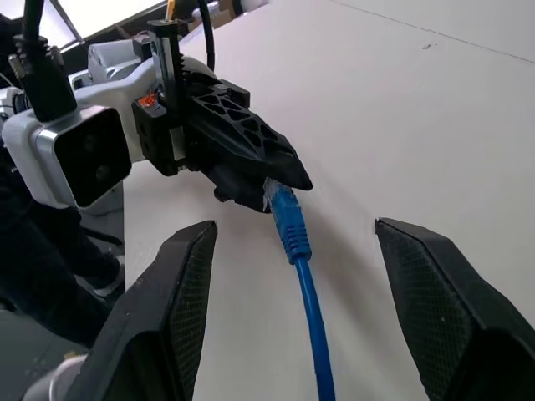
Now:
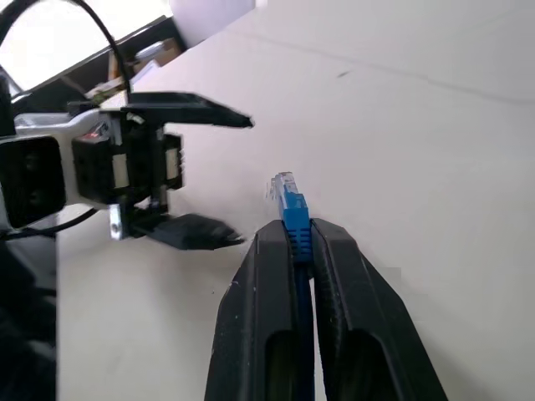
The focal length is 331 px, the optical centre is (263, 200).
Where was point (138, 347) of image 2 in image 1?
hidden
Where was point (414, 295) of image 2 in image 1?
hidden
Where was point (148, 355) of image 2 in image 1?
hidden
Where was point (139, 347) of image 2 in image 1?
hidden
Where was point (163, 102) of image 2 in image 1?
moved
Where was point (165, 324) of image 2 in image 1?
hidden
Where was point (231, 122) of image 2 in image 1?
moved
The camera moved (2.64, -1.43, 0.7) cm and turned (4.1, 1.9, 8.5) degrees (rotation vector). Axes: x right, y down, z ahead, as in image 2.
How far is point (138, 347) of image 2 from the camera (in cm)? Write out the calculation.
Same point in image 1: hidden, so can't triangulate
Estimated depth ≈ 21.1 cm
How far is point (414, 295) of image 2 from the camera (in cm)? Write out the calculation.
Same point in image 1: hidden, so can't triangulate
Estimated depth ≈ 17.1 cm
